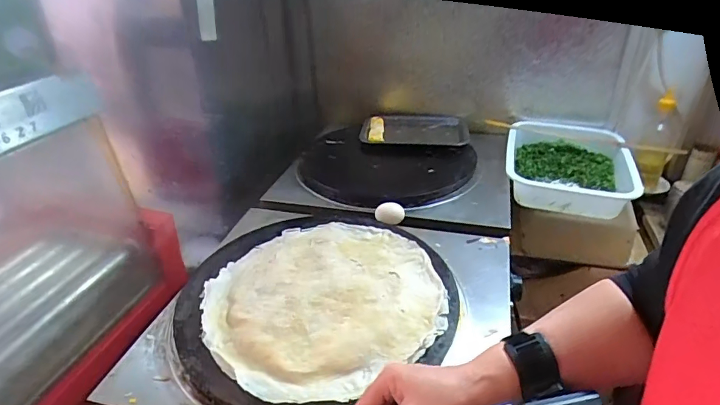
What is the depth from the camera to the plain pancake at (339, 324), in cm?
65.1
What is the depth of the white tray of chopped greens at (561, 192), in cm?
102.1
